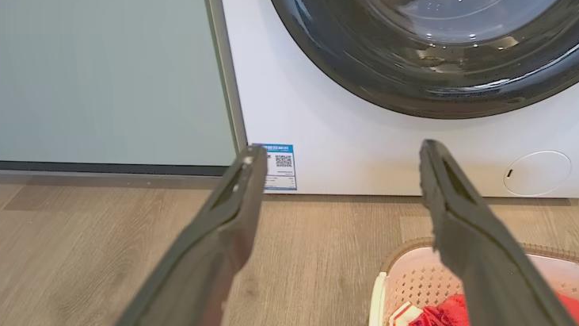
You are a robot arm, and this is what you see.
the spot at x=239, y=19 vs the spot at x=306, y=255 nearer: spot at x=239, y=19
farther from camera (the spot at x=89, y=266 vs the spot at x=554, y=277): spot at x=89, y=266
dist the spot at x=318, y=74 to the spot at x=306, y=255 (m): 0.301
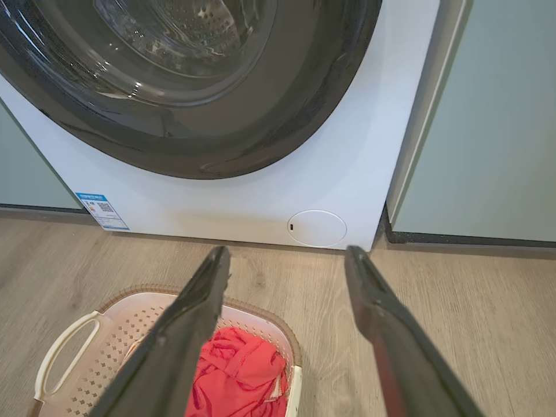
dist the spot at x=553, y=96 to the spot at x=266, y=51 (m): 0.347
